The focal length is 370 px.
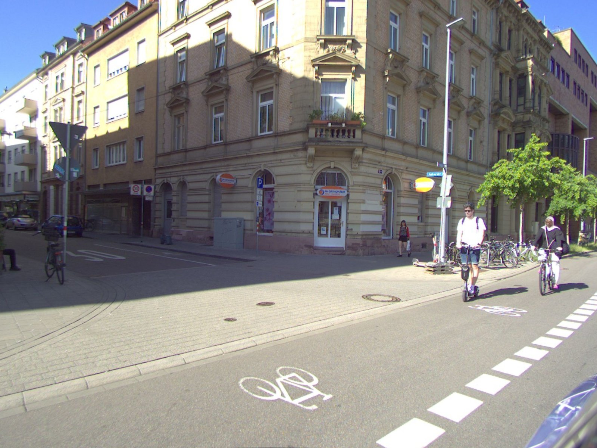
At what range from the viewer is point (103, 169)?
1088 inches

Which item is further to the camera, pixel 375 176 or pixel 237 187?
pixel 237 187

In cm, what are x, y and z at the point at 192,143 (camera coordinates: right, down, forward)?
(-607, -444, 2085)

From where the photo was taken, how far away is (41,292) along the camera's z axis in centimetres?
702

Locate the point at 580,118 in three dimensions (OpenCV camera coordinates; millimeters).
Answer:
(30688, -11113, 42622)

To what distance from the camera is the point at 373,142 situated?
16.7m

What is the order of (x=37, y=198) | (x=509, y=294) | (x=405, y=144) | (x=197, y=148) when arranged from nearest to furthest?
(x=509, y=294) → (x=405, y=144) → (x=197, y=148) → (x=37, y=198)

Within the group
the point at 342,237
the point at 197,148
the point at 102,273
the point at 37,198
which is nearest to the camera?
the point at 102,273

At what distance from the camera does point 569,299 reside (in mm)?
8337

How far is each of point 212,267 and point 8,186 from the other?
45.9 meters

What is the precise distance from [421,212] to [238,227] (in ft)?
31.2

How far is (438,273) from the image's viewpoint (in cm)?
1174

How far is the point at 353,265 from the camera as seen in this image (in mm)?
12980

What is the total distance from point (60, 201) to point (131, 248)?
20284 millimetres

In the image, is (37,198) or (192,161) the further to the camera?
(37,198)

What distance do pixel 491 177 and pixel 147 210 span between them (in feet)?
69.4

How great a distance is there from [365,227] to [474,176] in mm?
11185

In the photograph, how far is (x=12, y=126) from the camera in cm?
4256

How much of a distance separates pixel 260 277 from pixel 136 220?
18408 millimetres

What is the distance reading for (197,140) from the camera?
2063cm

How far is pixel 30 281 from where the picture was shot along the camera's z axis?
7998 millimetres

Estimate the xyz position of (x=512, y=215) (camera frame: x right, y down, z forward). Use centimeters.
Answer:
(1542, -61, 2786)

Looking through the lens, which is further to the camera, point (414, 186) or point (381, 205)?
point (414, 186)
